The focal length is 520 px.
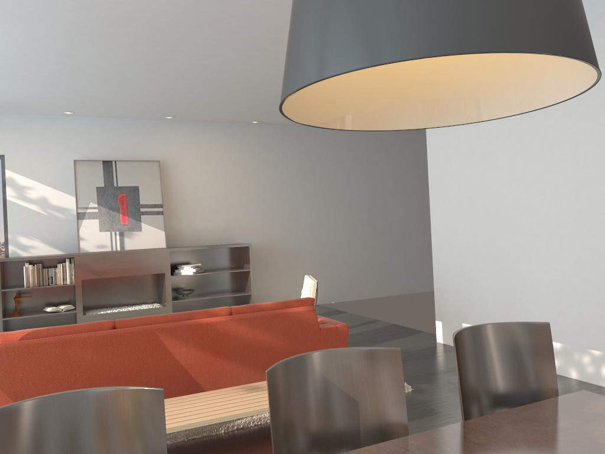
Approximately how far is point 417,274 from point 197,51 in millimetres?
6564

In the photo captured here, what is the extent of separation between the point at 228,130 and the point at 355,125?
7608 mm

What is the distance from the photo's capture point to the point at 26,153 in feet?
24.1

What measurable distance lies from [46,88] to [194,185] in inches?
108

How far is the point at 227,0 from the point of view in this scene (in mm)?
4025

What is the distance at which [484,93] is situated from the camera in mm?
1191

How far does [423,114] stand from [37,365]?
9.13 feet

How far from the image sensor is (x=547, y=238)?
15.0ft

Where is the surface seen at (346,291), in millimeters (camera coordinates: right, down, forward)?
(797, 1254, 9486)

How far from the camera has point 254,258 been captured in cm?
875

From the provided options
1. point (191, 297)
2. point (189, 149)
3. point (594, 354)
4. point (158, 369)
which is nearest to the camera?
point (158, 369)

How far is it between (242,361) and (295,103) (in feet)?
9.26

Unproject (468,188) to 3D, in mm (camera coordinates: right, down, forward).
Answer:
(1715, -353, 5423)

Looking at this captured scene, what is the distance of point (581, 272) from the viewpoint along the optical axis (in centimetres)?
429

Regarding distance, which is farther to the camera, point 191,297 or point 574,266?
point 191,297

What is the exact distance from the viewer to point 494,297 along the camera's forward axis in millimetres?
5150

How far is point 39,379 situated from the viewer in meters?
3.06

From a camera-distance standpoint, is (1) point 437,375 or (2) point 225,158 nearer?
(1) point 437,375

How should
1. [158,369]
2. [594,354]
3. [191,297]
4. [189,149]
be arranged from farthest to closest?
1. [189,149]
2. [191,297]
3. [594,354]
4. [158,369]

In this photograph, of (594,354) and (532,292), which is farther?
(532,292)

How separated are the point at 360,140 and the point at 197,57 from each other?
4888 mm

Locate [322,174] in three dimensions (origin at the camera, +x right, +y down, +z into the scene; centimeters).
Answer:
(36, -85, 935)

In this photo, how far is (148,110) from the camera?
7499mm
